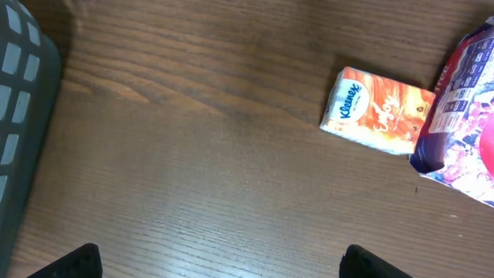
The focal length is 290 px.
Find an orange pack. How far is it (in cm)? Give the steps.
Pixel: (378, 107)
Edge pixels: (330, 97), (422, 126)
Apparent size = √((422 - 330)² + (126 - 97)²) = 96 px
Physical size ≈ 7.5 cm
Depth = focal length × physical size / apparent size = 290 × 7.5 / 96 = 22.7 cm
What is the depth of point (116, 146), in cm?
28.4
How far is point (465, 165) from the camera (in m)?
0.201
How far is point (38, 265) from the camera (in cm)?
29.3
